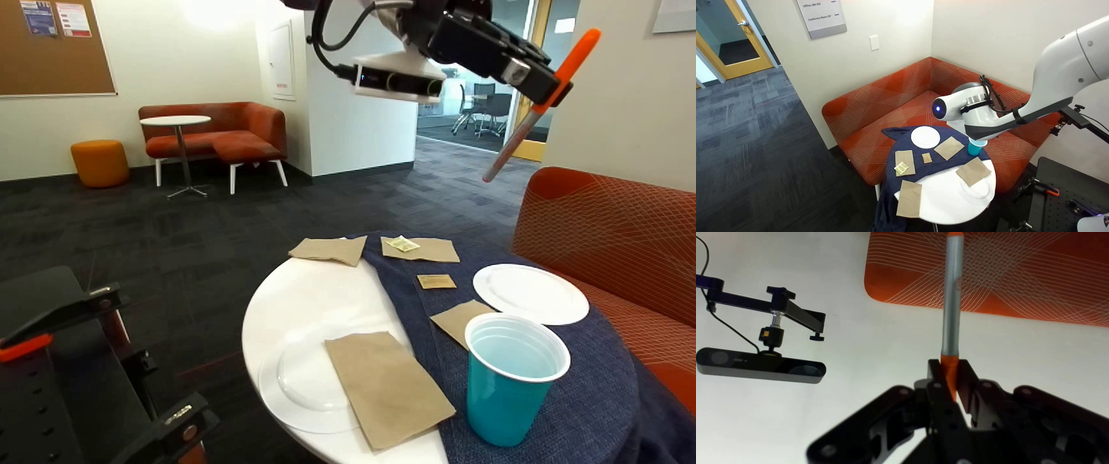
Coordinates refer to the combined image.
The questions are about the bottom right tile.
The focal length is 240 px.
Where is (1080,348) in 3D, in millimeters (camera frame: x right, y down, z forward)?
(769, -4, 1037)

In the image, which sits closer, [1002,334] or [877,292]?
[877,292]

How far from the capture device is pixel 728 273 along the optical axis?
104.0 centimetres

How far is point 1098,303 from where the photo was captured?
2.845 ft

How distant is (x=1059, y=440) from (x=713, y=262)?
1372 mm

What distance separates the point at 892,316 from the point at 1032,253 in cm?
57.6

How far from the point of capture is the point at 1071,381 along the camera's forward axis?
3.372ft

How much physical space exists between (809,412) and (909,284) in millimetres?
669

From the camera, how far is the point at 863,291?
3.382ft

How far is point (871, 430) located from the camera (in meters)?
0.09

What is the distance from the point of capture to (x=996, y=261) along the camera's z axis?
858 mm

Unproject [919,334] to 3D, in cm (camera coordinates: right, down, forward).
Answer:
(6.3, -6.1, 102.0)

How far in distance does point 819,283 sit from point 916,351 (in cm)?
51.5

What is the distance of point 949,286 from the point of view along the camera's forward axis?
0.15m

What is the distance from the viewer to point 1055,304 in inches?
34.28

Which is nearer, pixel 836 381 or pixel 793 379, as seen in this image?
pixel 793 379

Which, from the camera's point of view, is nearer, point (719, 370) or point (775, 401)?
point (719, 370)

